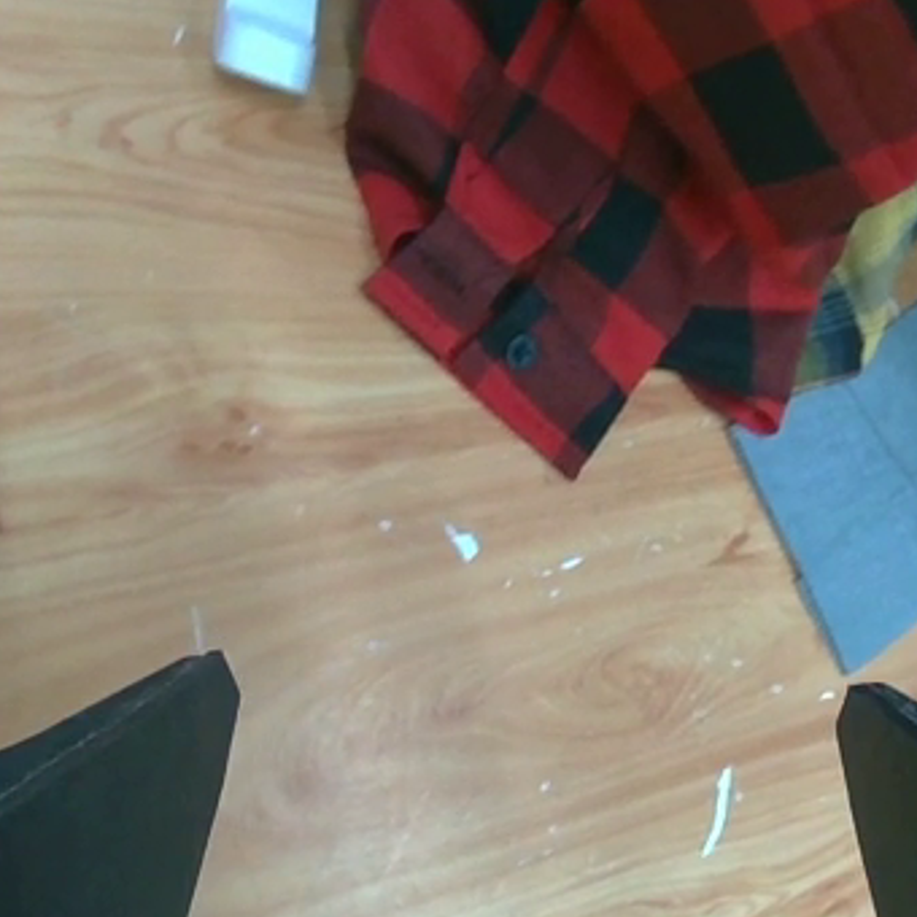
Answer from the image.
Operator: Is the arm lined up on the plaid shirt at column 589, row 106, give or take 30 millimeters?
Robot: nope
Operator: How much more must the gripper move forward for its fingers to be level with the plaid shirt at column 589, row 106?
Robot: 281 millimeters
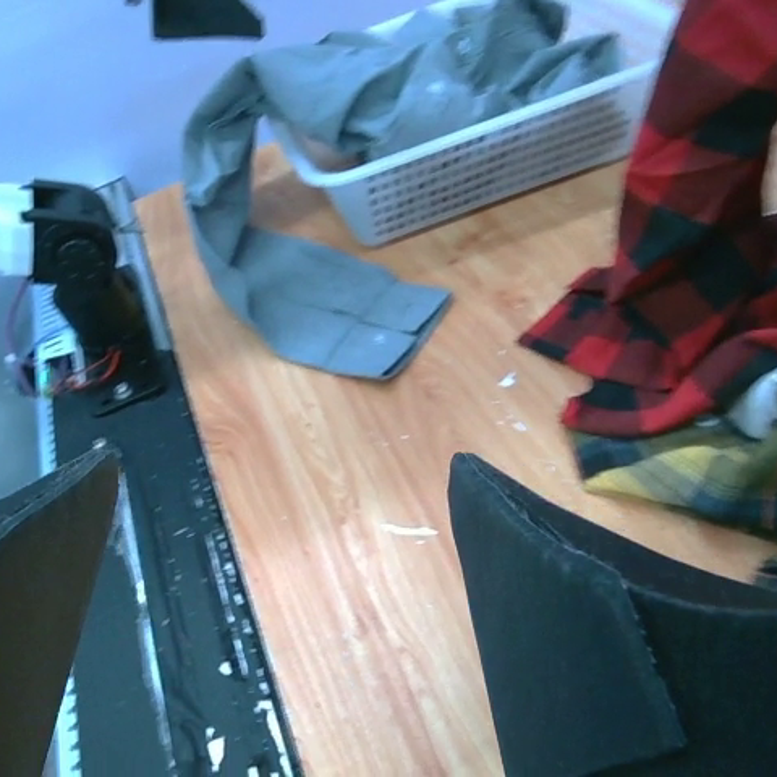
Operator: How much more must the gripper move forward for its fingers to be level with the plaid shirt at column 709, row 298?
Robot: 206 millimeters
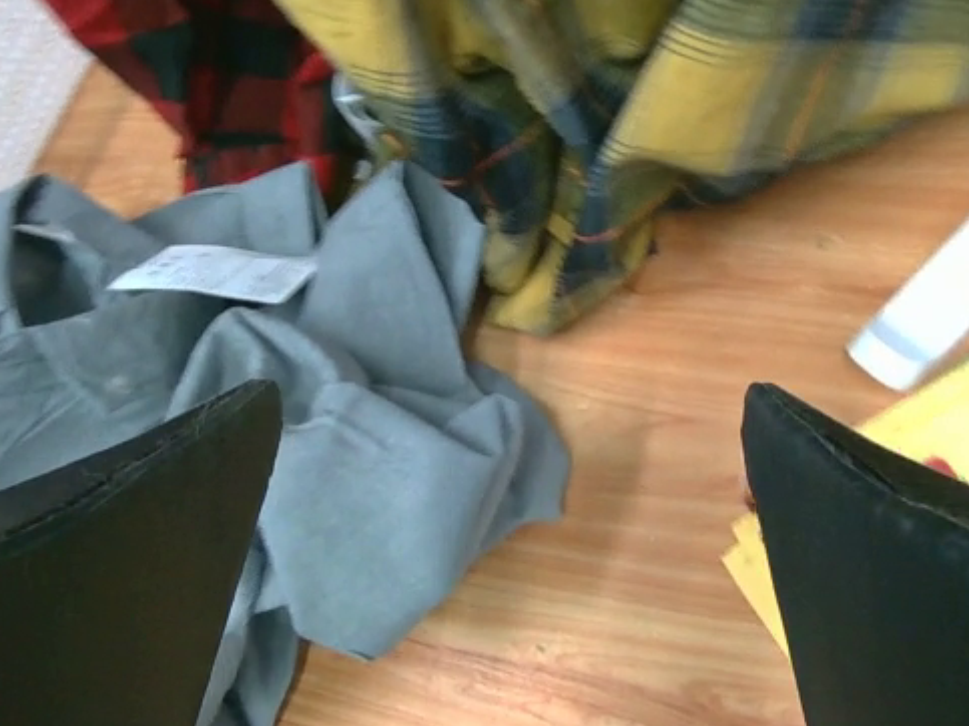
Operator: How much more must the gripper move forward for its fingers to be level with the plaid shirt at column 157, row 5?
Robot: 262 millimeters
